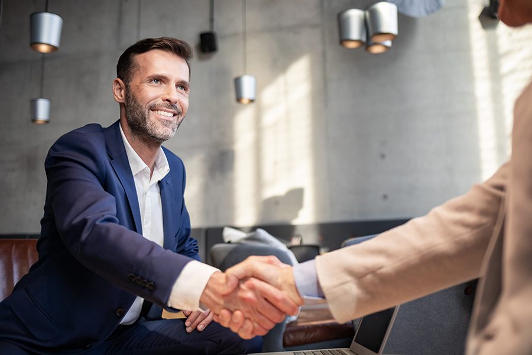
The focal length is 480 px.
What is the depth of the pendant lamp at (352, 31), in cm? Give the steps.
Edges: (352, 8), (352, 48)
True span ≈ 39.6 cm
Span in pixels = 48 − 8 = 40 px
Depth = focal length × true span / span in pixels = 480 × 39.6 / 40 = 475.2 cm
